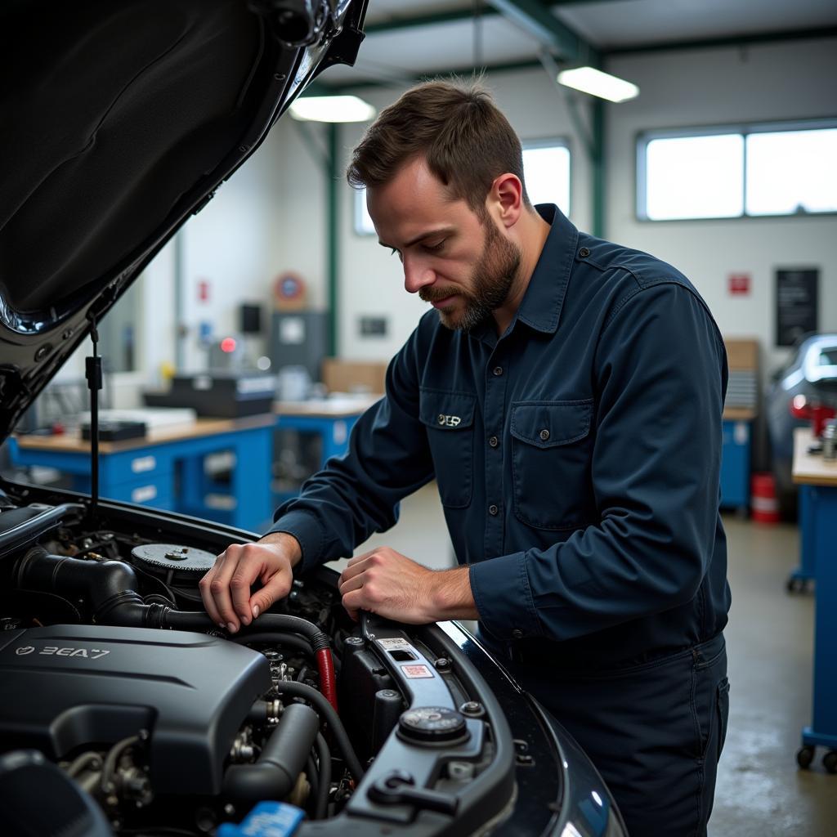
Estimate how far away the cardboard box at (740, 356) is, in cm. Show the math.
Opposite edges: (726, 353), (760, 353)
Physical size ~ 24.9 cm
Size in the image = 760 - 726 = 34 px
Focal length ~ 890 px
Distance from the camera = focal length * physical size / size in the image = 890 * 24.9 / 34 = 651.8 cm
